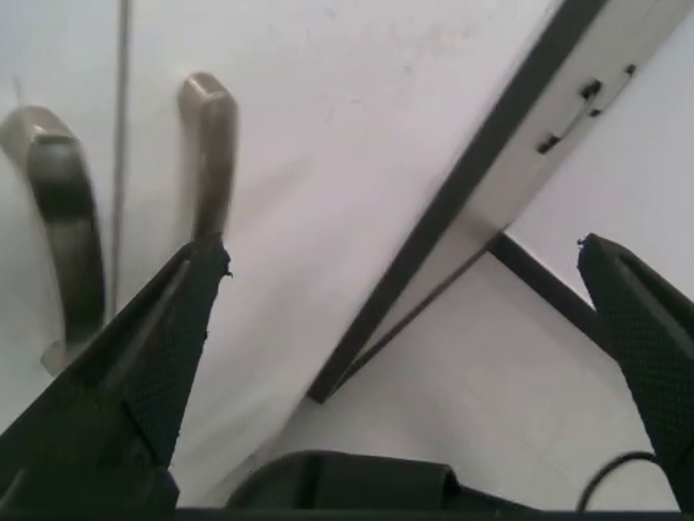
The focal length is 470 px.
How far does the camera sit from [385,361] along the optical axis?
1.001 metres

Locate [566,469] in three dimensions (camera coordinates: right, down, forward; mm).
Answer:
(486, 464, 1006)

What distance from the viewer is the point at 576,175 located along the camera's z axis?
1.199 m

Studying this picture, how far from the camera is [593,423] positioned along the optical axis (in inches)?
44.46

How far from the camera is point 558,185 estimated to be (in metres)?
1.234

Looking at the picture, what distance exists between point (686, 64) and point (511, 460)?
93.7 centimetres

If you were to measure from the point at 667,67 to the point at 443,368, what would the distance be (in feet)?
2.743

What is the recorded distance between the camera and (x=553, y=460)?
1.007m

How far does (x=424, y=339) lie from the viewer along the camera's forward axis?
1084mm

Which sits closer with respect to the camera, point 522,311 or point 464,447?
point 464,447

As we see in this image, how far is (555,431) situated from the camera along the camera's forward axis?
1.063 meters

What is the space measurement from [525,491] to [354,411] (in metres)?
0.392

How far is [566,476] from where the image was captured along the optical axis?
3.261ft

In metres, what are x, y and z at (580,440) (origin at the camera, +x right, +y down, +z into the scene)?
(0.555, 0.429, 1.078)

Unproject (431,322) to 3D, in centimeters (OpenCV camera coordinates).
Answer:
(20.4, 14.8, 112.6)

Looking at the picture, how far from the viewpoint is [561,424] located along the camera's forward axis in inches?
42.81

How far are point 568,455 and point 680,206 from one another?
652 millimetres

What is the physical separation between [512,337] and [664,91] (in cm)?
67.5

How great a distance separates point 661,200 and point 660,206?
0.015 m

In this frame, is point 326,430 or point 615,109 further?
point 615,109
